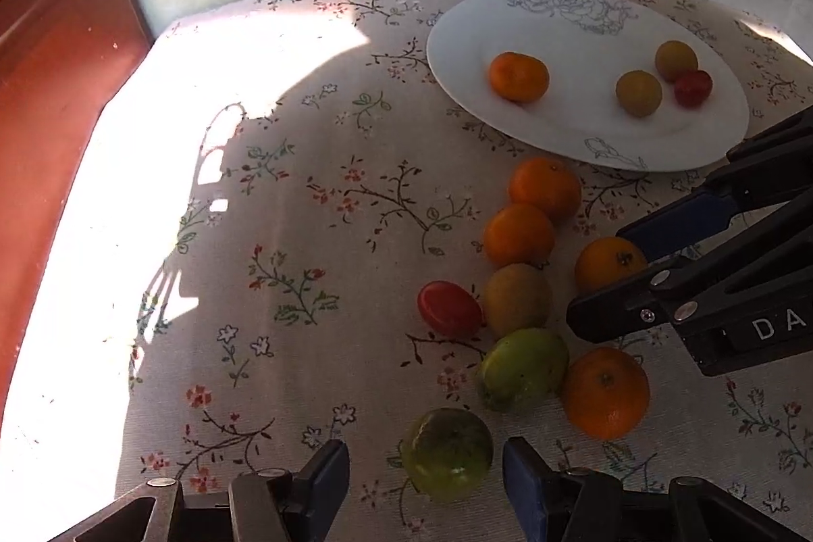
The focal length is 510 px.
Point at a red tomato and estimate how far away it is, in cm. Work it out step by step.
Location: (450, 309)
Opposite edges: (425, 285), (474, 335)
Apparent size = √((474 - 425)² + (335 - 285)²) = 70 px
True size ≈ 2.7 cm
Distance = focal length · true size / apparent size = 510 · 2.7 / 70 = 19.7 cm
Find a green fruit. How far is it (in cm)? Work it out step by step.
Location: (446, 454)
Opposite edges: (414, 487), (481, 420)
Apparent size = √((481 - 414)² + (487 - 420)²) = 95 px
True size ≈ 2.9 cm
Distance = focal length · true size / apparent size = 510 · 2.9 / 95 = 15.6 cm
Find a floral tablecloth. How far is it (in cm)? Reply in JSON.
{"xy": [306, 241], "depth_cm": 22.5}
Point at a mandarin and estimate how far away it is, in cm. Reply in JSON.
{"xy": [608, 263], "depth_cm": 18.4}
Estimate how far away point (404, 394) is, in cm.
18.8
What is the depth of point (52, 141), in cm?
23.7
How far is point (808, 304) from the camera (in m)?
0.085
